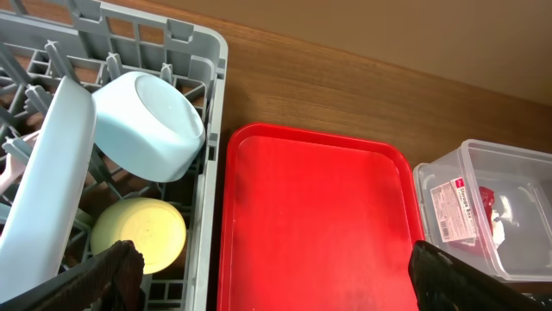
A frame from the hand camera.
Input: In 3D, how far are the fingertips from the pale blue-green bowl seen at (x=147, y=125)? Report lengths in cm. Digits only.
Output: 18.9
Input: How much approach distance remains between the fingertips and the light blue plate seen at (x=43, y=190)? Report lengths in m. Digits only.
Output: 0.030
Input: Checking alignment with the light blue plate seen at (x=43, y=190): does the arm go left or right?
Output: left
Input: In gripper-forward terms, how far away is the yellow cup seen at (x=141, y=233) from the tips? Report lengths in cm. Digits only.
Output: 9.6
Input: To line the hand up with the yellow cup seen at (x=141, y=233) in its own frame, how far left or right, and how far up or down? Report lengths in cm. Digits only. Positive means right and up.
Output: [-10.3, -7.5]
